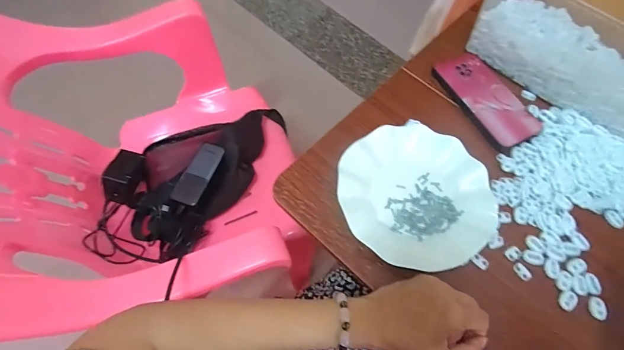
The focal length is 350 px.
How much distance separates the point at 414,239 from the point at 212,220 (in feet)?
1.25

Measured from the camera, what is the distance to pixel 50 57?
57.8 cm

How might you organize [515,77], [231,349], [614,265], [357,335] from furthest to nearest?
[515,77] > [614,265] > [357,335] > [231,349]

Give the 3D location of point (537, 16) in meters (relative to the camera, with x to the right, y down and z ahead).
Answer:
(0.363, -0.256, 0.564)

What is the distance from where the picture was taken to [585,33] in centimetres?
55.3

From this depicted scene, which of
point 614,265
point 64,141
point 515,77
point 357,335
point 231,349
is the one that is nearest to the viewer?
point 231,349

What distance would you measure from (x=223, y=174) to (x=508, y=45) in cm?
50.8

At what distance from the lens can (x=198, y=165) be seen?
26.05 inches

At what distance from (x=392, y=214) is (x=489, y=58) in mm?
306

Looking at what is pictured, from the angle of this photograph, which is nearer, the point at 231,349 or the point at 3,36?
the point at 231,349

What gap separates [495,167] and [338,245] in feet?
0.79

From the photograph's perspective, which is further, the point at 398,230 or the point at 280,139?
the point at 280,139

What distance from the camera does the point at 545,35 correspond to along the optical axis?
0.54 metres

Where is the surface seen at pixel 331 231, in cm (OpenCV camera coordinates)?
(2.4, 6.9, 42.5)

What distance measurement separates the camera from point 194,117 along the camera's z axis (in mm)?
767

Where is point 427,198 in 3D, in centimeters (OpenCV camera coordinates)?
(14.6, 3.0, 44.1)

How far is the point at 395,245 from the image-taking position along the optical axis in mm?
402

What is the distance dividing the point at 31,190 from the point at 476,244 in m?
0.61

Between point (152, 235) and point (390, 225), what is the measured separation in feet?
1.45

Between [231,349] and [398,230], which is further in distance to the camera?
[398,230]

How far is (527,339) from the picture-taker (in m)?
0.39

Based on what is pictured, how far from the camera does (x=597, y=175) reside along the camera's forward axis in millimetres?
455

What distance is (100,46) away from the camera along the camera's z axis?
61.0 centimetres
